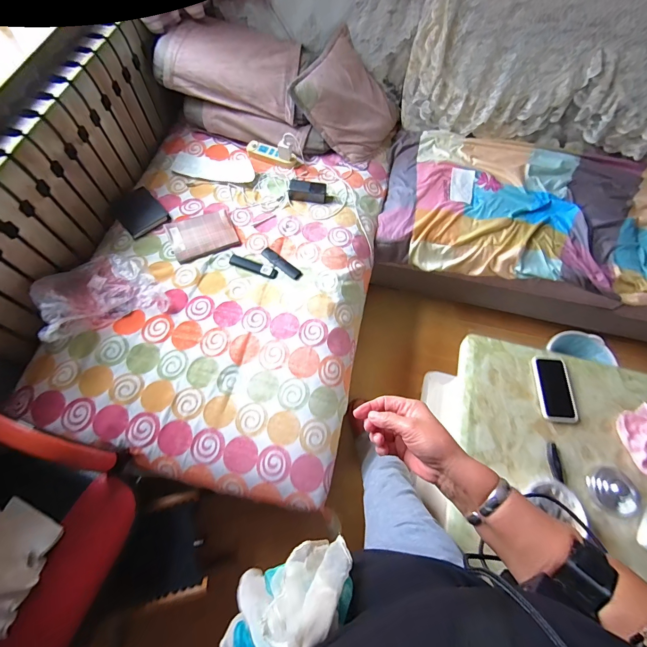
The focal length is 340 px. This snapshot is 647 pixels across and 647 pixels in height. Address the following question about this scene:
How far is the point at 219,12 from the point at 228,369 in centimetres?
128.5

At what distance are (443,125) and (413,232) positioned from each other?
1.620ft

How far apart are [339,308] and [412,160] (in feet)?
2.267

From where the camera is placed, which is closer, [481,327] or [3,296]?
[3,296]

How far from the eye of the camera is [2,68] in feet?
3.463

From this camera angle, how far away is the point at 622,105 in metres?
1.125

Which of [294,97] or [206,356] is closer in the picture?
[206,356]

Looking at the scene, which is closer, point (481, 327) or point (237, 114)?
point (237, 114)

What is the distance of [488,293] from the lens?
148.0 centimetres

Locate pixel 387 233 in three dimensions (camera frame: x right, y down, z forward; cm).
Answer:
(22.4, -31.2, 116.4)

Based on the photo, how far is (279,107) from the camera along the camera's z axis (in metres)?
1.175

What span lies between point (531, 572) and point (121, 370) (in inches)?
37.39

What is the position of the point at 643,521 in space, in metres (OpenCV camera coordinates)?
(0.715, 0.443, 0.749)

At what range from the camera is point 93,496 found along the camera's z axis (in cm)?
79.5

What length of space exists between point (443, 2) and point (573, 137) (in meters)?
0.654

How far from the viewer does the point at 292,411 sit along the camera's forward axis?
2.875 feet

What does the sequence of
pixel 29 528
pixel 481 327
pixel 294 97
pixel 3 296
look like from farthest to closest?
pixel 481 327 → pixel 294 97 → pixel 3 296 → pixel 29 528

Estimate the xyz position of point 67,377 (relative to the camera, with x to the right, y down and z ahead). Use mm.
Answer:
(-676, 143, 885)

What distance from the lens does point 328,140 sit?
122.1 cm

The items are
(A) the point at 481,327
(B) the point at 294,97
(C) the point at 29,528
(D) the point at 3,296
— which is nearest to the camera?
(C) the point at 29,528

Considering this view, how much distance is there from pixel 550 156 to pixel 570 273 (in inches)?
19.01

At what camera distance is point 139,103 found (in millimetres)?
1154

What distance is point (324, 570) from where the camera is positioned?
0.975ft
